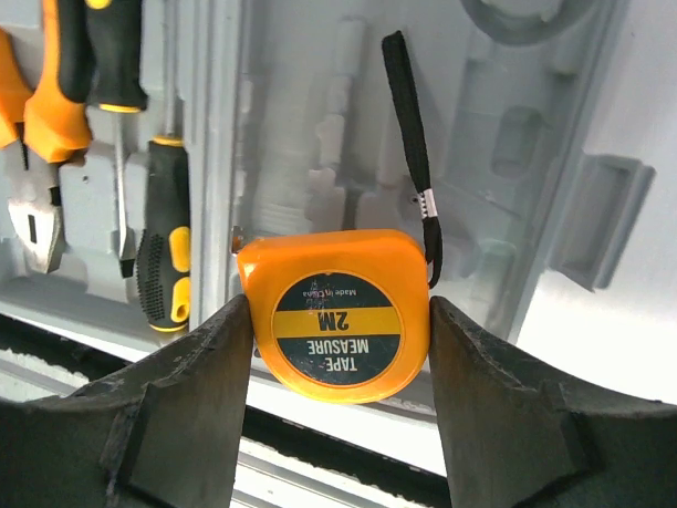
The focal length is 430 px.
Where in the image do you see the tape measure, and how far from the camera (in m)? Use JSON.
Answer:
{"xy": [333, 271], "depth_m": 0.129}

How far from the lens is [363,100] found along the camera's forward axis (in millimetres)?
155

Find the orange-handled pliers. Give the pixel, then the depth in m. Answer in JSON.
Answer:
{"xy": [34, 111], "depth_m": 0.170}

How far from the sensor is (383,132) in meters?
0.15

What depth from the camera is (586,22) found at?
13.0 cm

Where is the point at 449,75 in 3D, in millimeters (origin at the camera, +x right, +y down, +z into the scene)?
(36, -58, 140)

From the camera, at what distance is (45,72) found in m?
0.17

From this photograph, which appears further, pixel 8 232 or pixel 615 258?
pixel 8 232

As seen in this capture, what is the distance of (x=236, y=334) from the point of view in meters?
0.12

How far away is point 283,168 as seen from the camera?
172 millimetres

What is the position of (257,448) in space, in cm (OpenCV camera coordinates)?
(-4.5, 10.7, 23.7)

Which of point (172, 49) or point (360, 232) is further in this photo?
point (172, 49)

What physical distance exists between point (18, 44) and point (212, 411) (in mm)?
176

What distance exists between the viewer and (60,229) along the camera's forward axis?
194 millimetres

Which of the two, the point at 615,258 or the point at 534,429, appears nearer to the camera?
the point at 534,429

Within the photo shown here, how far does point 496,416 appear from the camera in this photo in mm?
85

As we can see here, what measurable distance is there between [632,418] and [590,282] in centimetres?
9.9

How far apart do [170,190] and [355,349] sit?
9.5 cm

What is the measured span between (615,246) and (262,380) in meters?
0.14

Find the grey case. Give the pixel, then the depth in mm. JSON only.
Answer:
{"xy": [521, 154], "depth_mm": 149}
